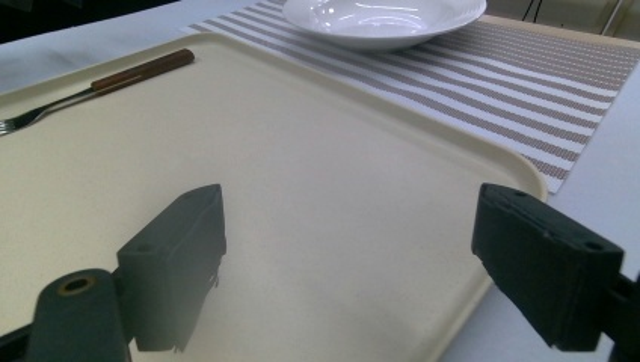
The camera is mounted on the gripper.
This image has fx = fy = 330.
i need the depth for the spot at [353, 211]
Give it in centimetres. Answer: About 17.8 cm.
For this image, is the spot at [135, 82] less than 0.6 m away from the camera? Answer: Yep
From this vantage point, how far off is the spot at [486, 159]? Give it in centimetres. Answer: Depth: 19.8 cm.
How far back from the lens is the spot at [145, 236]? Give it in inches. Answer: Depth: 2.7 in.
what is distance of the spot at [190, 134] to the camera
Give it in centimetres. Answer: Estimated at 24.3 cm.
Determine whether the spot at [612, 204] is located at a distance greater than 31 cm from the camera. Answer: Nope
